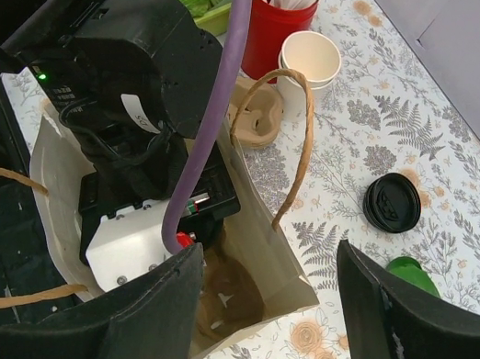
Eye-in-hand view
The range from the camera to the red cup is 51cm.
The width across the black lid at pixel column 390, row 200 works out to 9cm.
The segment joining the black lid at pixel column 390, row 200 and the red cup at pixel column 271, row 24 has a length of 32cm.
